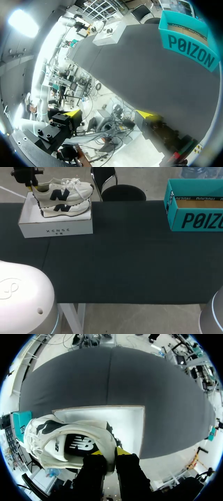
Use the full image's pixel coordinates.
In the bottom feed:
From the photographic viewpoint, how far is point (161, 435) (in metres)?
0.367

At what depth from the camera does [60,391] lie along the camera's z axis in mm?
323

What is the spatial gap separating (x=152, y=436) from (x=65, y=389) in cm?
55.6

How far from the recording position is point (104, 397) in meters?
0.333

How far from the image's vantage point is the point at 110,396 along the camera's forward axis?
0.332 meters

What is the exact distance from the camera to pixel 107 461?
0.272ft

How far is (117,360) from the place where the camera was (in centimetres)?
29.6

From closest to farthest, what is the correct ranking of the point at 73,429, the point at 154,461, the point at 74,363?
the point at 73,429
the point at 74,363
the point at 154,461

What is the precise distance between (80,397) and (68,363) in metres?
0.256

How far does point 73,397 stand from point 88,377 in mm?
129

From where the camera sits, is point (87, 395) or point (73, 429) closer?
point (73, 429)

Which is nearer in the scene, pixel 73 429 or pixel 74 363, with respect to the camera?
pixel 73 429

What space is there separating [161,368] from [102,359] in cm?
35.8

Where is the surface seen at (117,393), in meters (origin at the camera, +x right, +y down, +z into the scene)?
(0.027, -0.120, 0.330)

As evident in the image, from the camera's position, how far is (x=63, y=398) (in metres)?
0.331

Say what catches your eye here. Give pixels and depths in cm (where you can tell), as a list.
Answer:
- shoebox (121, 421): 34.8 cm
- shoe (52, 434)

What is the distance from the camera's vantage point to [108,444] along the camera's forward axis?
9.5 cm

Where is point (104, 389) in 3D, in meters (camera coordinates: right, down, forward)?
(-0.035, -0.139, 0.326)
